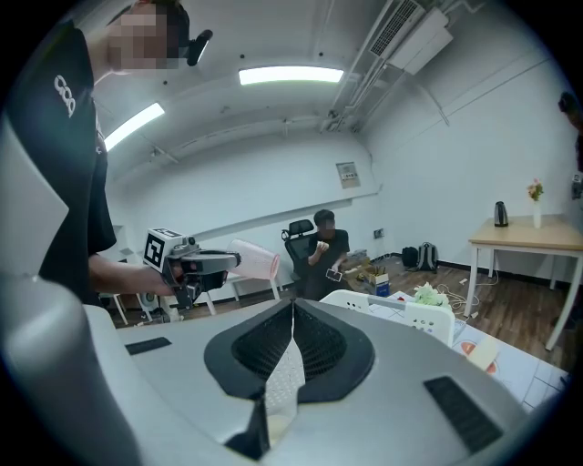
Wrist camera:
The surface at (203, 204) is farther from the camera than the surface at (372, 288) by 0.71 meters.
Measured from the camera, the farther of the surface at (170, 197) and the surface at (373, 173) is the surface at (373, 173).
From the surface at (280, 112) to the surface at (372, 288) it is 3.23 meters.
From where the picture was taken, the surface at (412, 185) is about 1.88 meters away.
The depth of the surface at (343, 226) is 2.65 meters.
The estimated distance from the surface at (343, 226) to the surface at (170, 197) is 3.60 meters.
